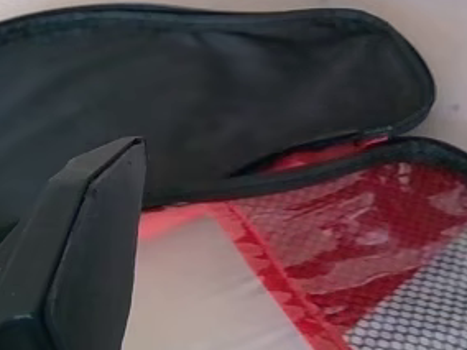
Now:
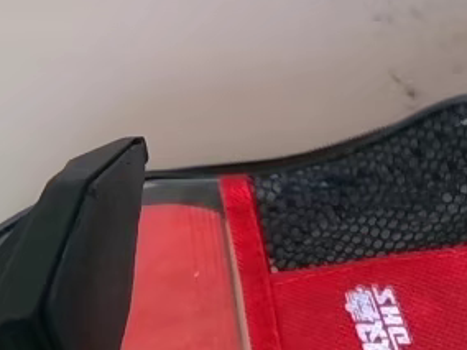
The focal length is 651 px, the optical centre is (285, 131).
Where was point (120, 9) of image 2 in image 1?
out of view
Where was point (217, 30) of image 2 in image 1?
out of view
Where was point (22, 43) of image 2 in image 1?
out of view
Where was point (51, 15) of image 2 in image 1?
out of view
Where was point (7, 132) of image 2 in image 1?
out of view
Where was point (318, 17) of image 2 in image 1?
out of view
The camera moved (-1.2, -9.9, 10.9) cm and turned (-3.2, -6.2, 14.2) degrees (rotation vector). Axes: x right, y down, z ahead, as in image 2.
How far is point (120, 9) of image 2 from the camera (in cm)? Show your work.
Same point in image 1: out of view, so can't triangulate
Estimated depth ≈ 38.1 cm
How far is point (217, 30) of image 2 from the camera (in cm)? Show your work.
Same point in image 1: out of view, so can't triangulate
Estimated depth ≈ 34.4 cm
